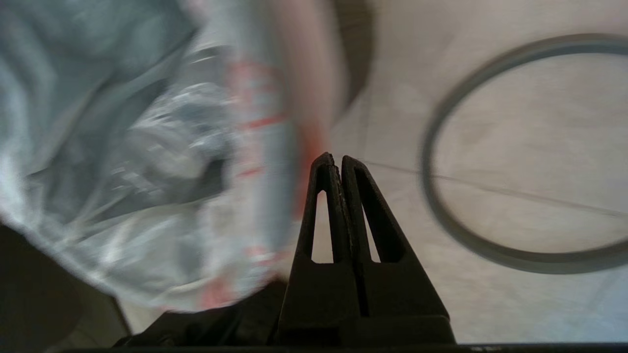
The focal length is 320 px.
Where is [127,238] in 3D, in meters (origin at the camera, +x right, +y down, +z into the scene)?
(-0.124, 0.041, 0.208)

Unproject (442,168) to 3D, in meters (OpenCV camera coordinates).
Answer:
(0.151, -0.009, 0.366)

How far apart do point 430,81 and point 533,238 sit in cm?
22.4

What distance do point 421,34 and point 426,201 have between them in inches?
7.73

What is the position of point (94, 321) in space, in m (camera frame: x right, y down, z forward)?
(-0.623, 0.413, 0.880)

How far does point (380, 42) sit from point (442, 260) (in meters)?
0.293

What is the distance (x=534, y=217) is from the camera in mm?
352

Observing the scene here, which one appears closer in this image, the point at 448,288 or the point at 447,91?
the point at 447,91

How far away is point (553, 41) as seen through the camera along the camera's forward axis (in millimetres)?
266

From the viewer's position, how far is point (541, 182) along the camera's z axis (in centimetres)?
33.1

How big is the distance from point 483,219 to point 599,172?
0.395 feet

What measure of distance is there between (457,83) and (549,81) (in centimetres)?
8.0

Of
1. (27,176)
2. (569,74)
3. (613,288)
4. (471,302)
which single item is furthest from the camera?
(471,302)

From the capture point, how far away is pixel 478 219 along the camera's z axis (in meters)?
0.378

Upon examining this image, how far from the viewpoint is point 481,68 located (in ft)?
0.976

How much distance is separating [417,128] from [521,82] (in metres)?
0.106

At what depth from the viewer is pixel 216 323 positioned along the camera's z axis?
492mm

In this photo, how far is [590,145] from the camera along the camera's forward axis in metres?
0.298

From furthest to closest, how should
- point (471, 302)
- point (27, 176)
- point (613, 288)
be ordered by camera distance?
point (471, 302), point (613, 288), point (27, 176)

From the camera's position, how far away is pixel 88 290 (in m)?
0.846

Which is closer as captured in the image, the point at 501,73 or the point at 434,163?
the point at 501,73

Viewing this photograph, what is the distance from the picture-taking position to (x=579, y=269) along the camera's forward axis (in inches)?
14.00

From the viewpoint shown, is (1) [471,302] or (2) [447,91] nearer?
(2) [447,91]
